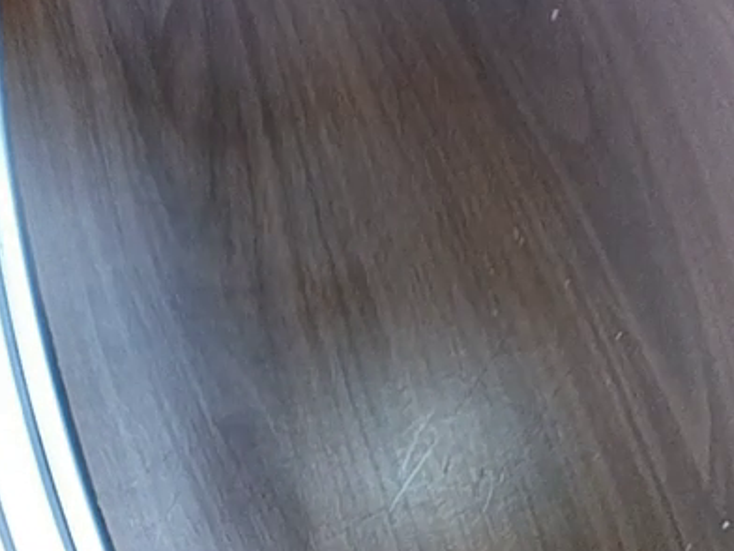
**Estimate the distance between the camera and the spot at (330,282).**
27.4 centimeters

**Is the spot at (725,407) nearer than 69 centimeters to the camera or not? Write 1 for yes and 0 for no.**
1

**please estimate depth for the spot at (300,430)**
25.9 centimeters

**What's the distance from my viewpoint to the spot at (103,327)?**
25.9 centimeters

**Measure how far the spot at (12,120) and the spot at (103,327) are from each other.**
11.6 centimeters

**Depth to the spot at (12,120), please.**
27.2 centimeters

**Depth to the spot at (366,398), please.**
26.5 centimeters

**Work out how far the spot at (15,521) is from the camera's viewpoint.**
23.6 centimeters

